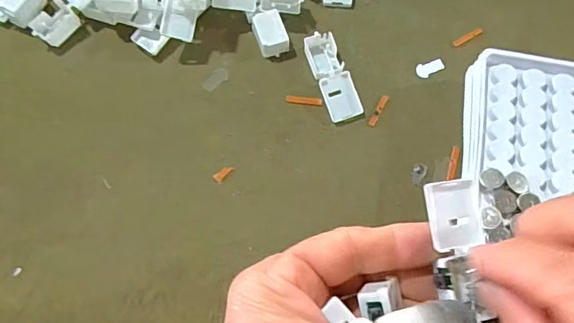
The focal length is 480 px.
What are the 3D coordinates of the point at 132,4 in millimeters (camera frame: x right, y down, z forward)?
(-95, -97, 293)

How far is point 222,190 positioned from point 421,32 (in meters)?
0.162

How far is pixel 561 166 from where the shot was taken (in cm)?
24.1

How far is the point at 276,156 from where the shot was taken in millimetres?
274

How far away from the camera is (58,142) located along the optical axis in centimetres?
27.9

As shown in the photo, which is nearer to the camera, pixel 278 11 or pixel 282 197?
pixel 282 197

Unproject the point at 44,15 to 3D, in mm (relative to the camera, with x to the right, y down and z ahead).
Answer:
(-153, -92, 302)

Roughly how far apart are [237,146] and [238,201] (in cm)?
3.3

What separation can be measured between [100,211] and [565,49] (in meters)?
0.297

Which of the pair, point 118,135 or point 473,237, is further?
point 118,135

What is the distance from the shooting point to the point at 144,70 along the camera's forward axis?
296 mm

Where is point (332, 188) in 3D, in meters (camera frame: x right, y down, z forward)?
(0.025, 0.015, 0.264)

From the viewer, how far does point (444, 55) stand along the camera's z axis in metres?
0.296

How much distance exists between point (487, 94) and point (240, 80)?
0.143m

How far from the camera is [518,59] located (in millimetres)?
263

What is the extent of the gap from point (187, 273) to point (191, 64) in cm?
12.8

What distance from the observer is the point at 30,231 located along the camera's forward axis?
261 mm

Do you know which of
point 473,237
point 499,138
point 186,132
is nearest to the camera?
point 473,237

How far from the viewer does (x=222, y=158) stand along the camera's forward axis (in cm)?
27.4

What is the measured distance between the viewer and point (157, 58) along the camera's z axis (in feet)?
0.978

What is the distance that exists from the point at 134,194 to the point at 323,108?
11.9cm

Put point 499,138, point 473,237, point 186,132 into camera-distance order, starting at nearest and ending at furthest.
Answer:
point 473,237, point 499,138, point 186,132

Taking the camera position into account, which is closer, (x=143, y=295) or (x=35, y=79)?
(x=143, y=295)
